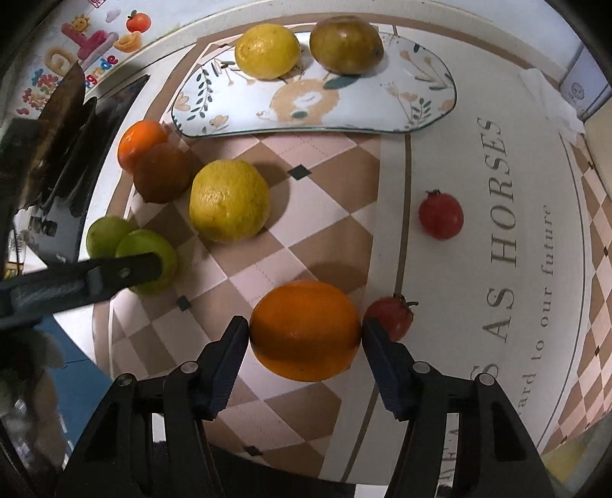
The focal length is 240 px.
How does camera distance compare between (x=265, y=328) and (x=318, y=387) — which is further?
(x=318, y=387)

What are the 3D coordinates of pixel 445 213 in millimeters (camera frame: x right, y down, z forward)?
(87, -29, 126)

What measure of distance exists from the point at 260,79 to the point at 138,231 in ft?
0.61

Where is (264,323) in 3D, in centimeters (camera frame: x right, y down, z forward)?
(-1.7, 2.8, 10.1)

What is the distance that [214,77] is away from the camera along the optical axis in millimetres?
197

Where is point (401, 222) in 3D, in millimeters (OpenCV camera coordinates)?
(68, -26, 153)

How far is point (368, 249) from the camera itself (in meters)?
0.16

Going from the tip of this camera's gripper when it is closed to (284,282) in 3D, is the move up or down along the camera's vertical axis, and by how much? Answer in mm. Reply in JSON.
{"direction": "up", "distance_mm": 21}

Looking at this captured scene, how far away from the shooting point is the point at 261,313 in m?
0.10

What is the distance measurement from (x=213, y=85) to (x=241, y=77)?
34mm

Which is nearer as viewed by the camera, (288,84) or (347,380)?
(347,380)

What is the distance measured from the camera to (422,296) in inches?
5.67

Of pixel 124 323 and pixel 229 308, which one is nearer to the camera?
pixel 229 308

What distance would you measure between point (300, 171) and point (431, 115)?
114 mm

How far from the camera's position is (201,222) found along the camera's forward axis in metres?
0.14

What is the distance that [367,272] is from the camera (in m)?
0.15

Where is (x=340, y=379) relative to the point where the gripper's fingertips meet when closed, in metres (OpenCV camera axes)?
(0.024, 0.046, 0.019)

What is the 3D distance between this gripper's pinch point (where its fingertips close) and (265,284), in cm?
5.1

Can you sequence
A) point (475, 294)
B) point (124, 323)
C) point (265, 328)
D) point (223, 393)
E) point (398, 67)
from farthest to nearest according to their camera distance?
point (124, 323) > point (398, 67) > point (475, 294) > point (265, 328) > point (223, 393)

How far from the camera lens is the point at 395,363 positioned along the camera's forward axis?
74 mm

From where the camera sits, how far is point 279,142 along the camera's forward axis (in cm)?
18.0

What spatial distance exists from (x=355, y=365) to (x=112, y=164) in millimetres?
394

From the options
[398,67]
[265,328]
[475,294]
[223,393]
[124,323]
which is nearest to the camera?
[223,393]

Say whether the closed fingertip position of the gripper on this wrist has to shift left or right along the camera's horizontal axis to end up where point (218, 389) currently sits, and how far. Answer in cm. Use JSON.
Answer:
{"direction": "left", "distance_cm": 3.0}

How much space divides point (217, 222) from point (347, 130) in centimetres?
10.4

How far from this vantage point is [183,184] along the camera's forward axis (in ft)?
0.58

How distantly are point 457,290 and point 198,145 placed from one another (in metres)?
0.26
